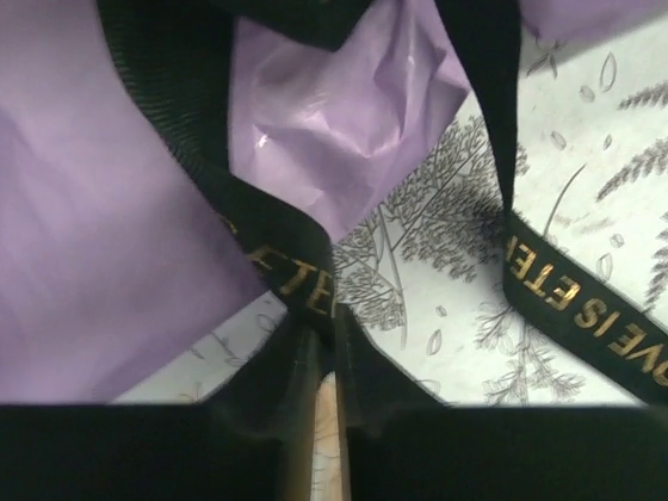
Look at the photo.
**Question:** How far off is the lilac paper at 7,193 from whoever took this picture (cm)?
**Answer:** 11.4cm

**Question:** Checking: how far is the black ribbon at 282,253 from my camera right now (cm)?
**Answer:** 12.1cm

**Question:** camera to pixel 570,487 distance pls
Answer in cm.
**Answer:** 3.1cm

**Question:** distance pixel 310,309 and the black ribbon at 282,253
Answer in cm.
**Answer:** 1.7cm

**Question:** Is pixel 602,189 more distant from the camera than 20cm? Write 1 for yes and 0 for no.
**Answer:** 0

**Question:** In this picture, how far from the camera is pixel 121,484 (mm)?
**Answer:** 31mm

